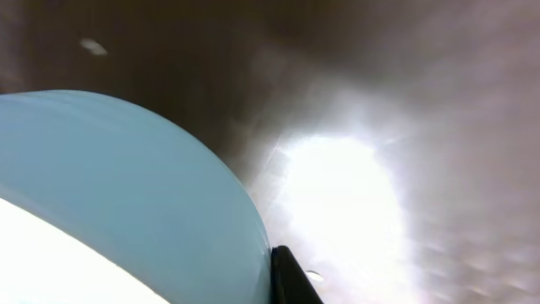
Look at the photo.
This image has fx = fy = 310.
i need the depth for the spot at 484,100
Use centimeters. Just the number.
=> 12.0
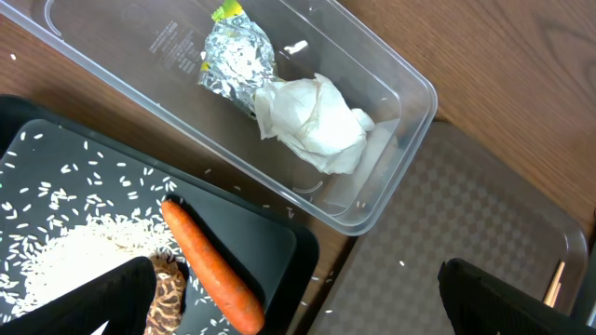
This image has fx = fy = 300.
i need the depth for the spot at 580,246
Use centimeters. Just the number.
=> 38.5
